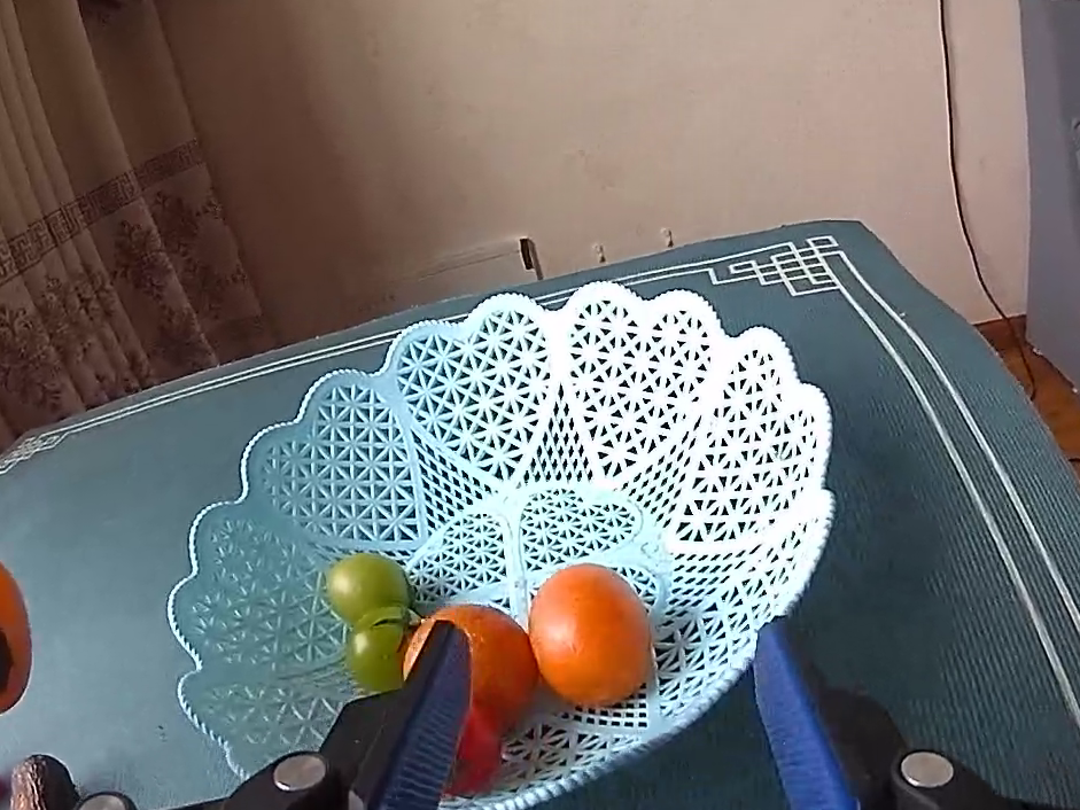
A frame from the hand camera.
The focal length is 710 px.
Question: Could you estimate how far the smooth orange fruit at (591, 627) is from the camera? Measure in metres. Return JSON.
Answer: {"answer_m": 0.184}

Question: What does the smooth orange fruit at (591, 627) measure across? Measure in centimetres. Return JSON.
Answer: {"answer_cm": 3.3}

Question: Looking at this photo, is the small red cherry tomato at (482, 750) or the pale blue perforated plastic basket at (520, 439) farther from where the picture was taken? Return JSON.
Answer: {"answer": "pale blue perforated plastic basket"}

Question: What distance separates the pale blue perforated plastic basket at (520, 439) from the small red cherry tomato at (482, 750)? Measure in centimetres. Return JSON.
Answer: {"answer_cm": 15.2}

